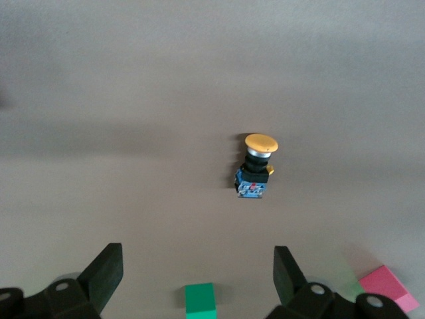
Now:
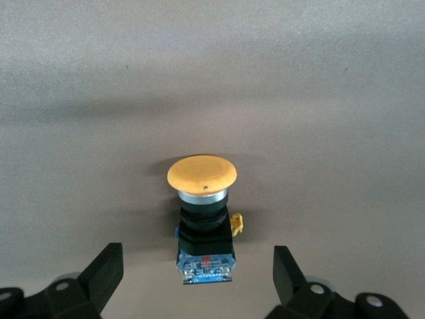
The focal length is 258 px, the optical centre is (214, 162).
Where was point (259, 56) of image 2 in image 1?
[295, 91]
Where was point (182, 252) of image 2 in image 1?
[241, 180]
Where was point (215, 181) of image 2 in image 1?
[270, 147]
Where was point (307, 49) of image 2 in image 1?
[317, 92]
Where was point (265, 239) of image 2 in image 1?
[274, 181]
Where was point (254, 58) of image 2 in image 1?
[293, 92]
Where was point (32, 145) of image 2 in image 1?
[174, 116]
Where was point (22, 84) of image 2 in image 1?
[182, 86]
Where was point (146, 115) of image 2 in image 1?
[236, 110]
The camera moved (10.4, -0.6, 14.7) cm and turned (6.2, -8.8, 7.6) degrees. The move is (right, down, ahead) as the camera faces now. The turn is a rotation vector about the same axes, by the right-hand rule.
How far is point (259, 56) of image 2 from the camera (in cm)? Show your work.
Match in image 1: (295, 91)
Lens distortion: small
Without the rotation = (295, 91) rotated by (-6.2, 8.8, -7.6) degrees = (329, 104)
Disparity in x = 329 − 259 = 70 px
Pixels from centre = 329 − 214 = 115 px
Depth = (focal length × move right − pixels from centre × move ahead) / disparity = (258 × 10.4 − 115 × 14.7) / 70 = (2683.2 − 1690.5) / 70 = 992.7 / 70 = 14.2 cm
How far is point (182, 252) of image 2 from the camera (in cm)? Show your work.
Match in image 1: (241, 180)
Lens distortion: small
Without the rotation = (241, 180) rotated by (-6.2, 8.8, -7.6) degrees = (287, 203)
Disparity in x = 287 − 182 = 105 px
Pixels from centre = 287 − 214 = 73 px
Depth = (focal length × move right − pixels from centre × move ahead) / disparity = (258 × 10.4 − 73 × 14.7) / 105 = (2683.2 − 1073.1) / 105 = 1610.1 / 105 = 15.3 cm
